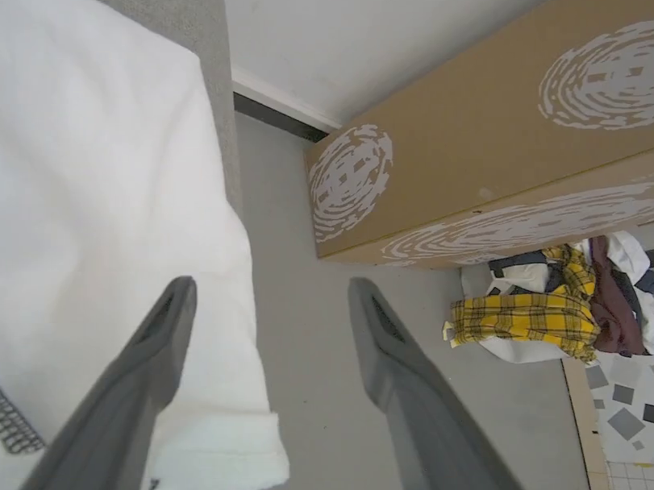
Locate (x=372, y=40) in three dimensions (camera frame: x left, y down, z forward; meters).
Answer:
(-0.076, -0.351, 0.689)

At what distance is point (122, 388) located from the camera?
0.230 ft

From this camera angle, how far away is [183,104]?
9.05 inches

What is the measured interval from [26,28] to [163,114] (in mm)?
75

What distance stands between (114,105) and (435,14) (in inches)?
24.86

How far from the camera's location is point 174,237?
0.204 m

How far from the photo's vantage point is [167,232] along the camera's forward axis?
201 mm

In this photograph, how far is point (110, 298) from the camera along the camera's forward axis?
0.547ft

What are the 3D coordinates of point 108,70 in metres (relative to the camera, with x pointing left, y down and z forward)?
(0.113, -0.091, 0.191)

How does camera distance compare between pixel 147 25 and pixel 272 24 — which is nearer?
pixel 147 25

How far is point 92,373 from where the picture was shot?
152 mm

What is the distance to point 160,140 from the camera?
0.210m

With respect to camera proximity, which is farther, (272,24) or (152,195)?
(272,24)

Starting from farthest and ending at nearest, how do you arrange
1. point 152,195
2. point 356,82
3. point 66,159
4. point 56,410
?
point 356,82 → point 152,195 → point 66,159 → point 56,410

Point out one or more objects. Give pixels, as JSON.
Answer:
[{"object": "long brown cardboard box", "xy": [534, 110]}]

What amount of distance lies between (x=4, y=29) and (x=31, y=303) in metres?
0.123

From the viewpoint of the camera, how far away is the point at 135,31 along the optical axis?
0.212m

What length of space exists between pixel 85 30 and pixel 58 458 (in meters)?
0.208
